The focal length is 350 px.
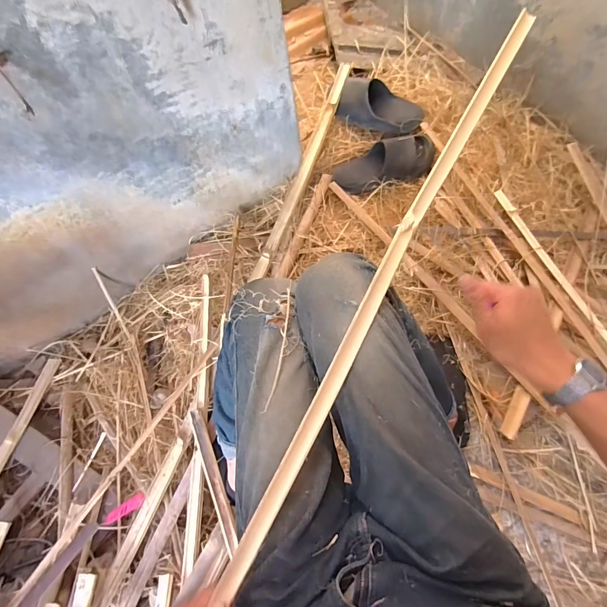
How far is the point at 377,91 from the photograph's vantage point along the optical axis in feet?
3.09

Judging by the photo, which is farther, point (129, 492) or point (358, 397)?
point (129, 492)

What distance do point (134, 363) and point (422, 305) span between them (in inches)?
28.29

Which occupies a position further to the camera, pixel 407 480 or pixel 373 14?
pixel 373 14

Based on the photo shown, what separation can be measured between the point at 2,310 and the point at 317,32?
1.31 meters

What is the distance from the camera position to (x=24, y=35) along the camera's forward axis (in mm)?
488

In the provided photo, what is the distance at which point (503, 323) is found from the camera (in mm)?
372

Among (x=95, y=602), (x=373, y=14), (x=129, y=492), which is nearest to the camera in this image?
(x=95, y=602)

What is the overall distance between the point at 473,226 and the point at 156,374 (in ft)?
2.88

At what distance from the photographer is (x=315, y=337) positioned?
44.5 centimetres

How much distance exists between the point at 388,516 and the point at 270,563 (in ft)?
0.47

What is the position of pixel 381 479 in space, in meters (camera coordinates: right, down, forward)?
(0.093, 0.205, 0.399)

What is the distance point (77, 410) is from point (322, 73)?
124.3cm

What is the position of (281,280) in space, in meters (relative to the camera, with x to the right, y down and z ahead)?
(-0.029, -0.032, 0.513)

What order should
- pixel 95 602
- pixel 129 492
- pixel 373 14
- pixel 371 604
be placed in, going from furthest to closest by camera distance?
pixel 373 14, pixel 129 492, pixel 95 602, pixel 371 604

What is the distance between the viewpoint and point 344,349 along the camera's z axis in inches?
16.21

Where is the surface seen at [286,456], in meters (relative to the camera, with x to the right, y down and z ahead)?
(-0.016, 0.171, 0.390)

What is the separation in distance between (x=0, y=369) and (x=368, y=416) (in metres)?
0.96

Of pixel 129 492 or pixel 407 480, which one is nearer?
pixel 407 480

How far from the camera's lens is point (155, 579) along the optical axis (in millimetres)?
711

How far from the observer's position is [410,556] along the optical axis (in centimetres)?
37.2

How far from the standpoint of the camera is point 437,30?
1.18 meters

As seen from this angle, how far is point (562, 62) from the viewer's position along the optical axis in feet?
2.94
